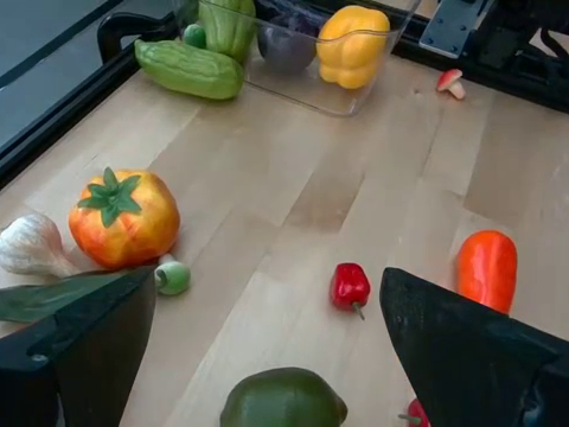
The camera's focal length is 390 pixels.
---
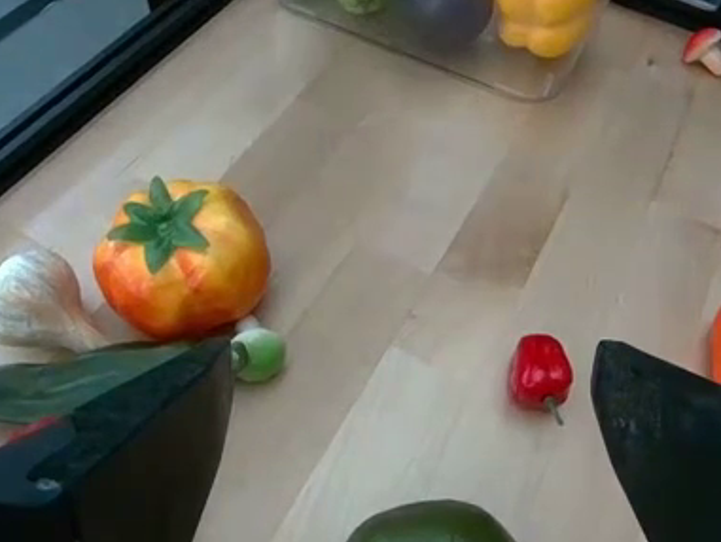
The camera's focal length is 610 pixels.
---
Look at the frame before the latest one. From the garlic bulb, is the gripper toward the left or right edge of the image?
Right.
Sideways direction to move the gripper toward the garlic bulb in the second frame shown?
Left.
